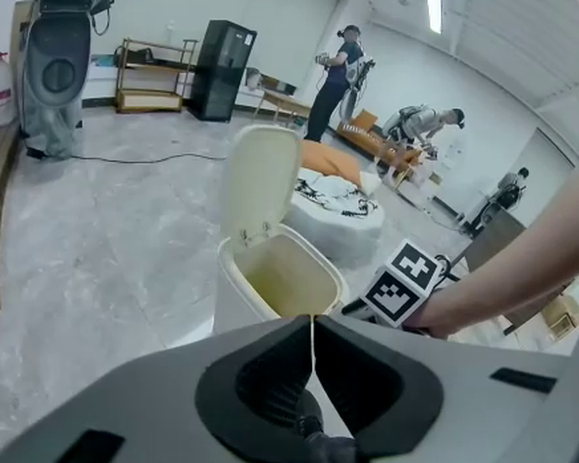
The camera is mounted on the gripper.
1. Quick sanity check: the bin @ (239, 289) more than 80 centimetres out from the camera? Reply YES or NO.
NO.
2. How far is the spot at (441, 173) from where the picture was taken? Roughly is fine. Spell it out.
Three hundred eighteen centimetres.
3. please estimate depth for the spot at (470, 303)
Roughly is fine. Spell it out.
Eighteen centimetres.
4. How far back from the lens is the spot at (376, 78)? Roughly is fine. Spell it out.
Three hundred twenty-eight centimetres.
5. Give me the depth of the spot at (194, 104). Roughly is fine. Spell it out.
One hundred ninety-five centimetres.
